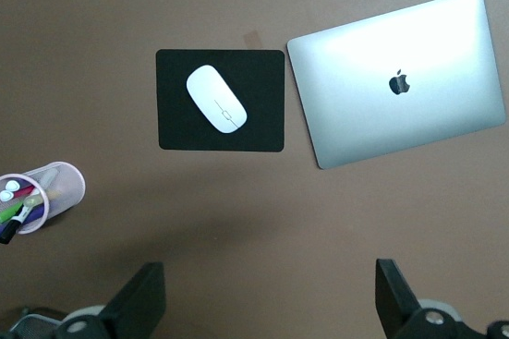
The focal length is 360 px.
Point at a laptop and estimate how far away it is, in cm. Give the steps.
Position in the image: (404, 78)
Edge pixels: (302, 104), (494, 55)
Size in pixels = sqrt((494 - 302)^2 + (104 - 55)^2) = 198 px
Actual size: about 30.1 cm
Distance from the camera = focal length * actual size / size in pixels = 360 * 30.1 / 198 = 54.7 cm
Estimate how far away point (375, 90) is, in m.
0.554
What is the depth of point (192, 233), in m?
0.606
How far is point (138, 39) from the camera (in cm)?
56.6
